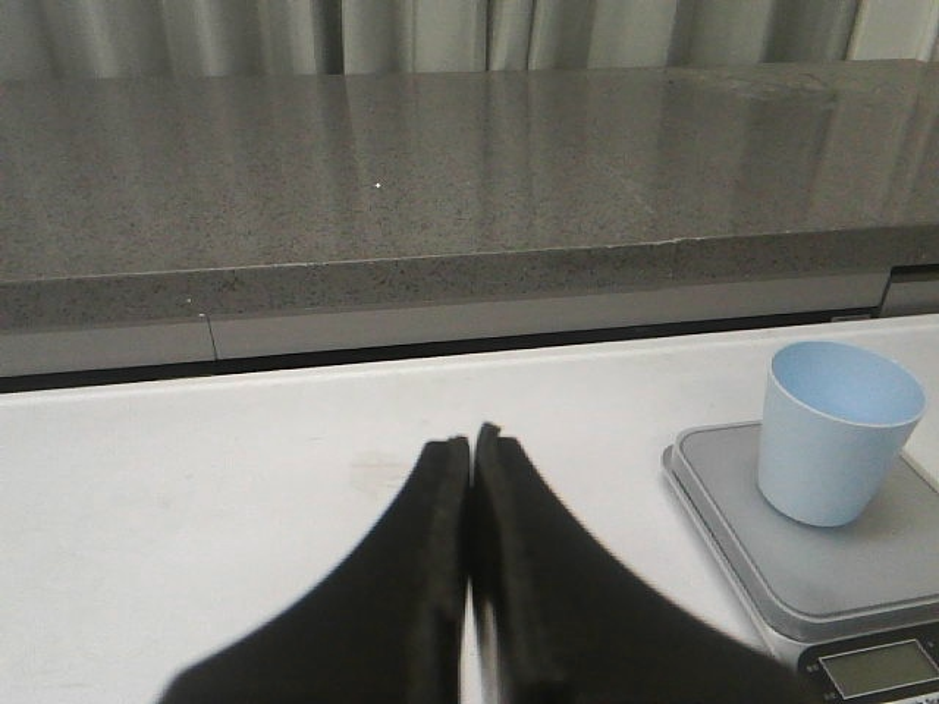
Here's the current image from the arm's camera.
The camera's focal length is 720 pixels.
Input: If this image were projected onto a see-through screen, is the cup on the right or left for viewers behind the screen?
Output: Left
Input: If the cup were nudged away from the picture's centre line, which way would it travel, right or left?
Output: Right
Input: If the photo is trimmed a little at a time from the bottom, which of the scale platform or the cup gets cut off first?
Output: The scale platform
